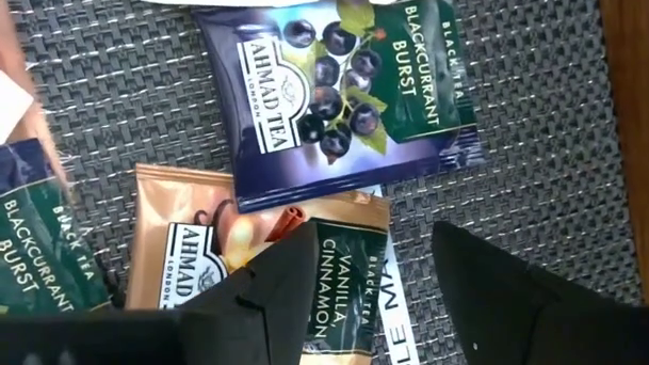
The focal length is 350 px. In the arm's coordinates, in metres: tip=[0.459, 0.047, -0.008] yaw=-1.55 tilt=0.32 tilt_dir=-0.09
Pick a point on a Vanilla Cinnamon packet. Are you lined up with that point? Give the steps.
Vanilla Cinnamon packet: pixel (341, 284)
Where the gripper would land: (380, 234)
Error right in the image ~ -0.012 m
Error up in the image ~ -0.014 m
Image right, in the arm's axes = (cos(yaw), sin(yaw)) = (cos(-1.55), sin(-1.55)) = (0.021, -1.000)
Image up, in the arm's axes = (-sin(yaw), cos(yaw)) = (1.000, 0.021)
Move = error right * image right + error up * image up = -0.012 * (0.021, -1.000) + (-0.014) * (1.000, 0.021) = (-0.014, 0.012) m
Target = tip + move = (0.459, 0.047) + (-0.014, 0.012) = (0.445, 0.059) m
Distance to move = sqrt((-0.014)**2 + 0.012**2) = 0.018 m
Lined up (within 0.02 m)? 0.018 < 0.02, so yes
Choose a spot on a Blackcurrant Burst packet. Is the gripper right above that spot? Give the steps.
Blackcurrant Burst packet: pixel (341, 94)
Where the gripper would land: (380, 234)
Error right in the image ~ -0.012 m
Error up in the image ~ 0.041 m
Image right, in the arm's axes = (cos(yaw), sin(yaw)) = (cos(-1.55), sin(-1.55)) = (0.021, -1.000)
Image up, in the arm's axes = (-sin(yaw), cos(yaw)) = (1.000, 0.021)
Move = error right * image right + error up * image up = -0.012 * (0.021, -1.000) + 0.041 * (1.000, 0.021) = (0.041, 0.013) m
Target = tip + move = (0.459, 0.047) + (0.041, 0.013) = (0.500, 0.060) m
Distance to move = sqrt(0.041**2 + 0.013**2) = 0.043 m
Lined up (within 0.02 m)? 0.043 >= 0.02, so no
